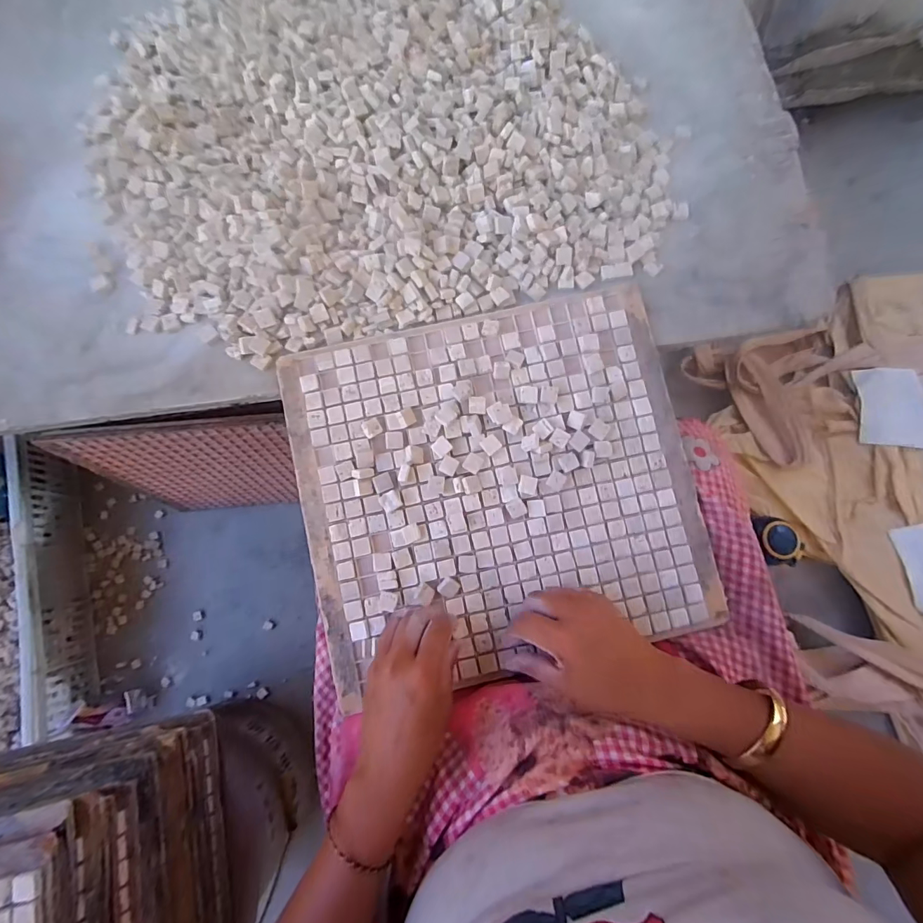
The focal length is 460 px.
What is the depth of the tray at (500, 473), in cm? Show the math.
Opposite edges: (309, 561), (691, 469)
Actual span ≈ 35.6 cm
Apparent span = √((691 - 309)² + (561 - 469)²) = 393 px
Depth = focal length · actual span / apparent span = 460 · 35.6 / 393 = 41.7 cm
